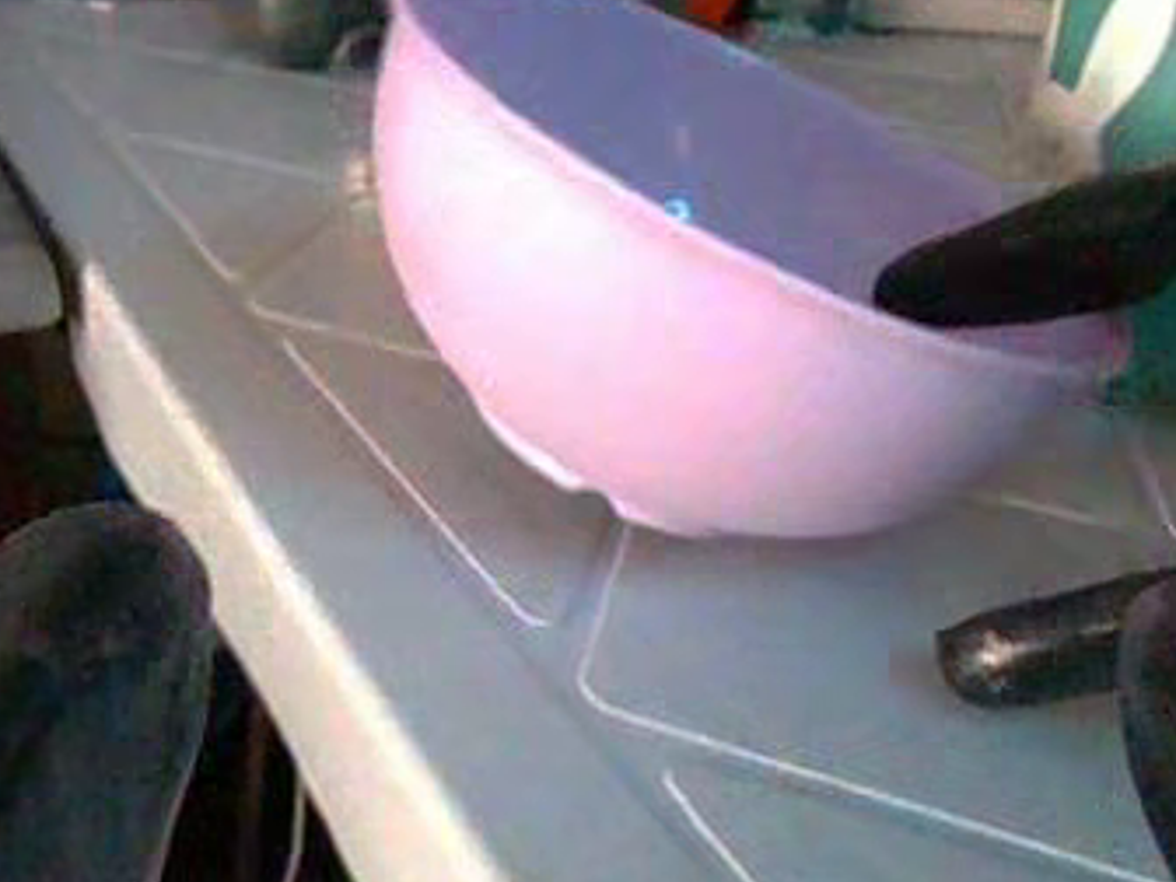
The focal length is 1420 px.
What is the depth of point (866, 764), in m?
0.214
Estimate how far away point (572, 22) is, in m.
0.296
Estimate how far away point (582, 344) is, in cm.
21.2
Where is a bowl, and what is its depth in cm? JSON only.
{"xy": [663, 274], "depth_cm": 19.7}
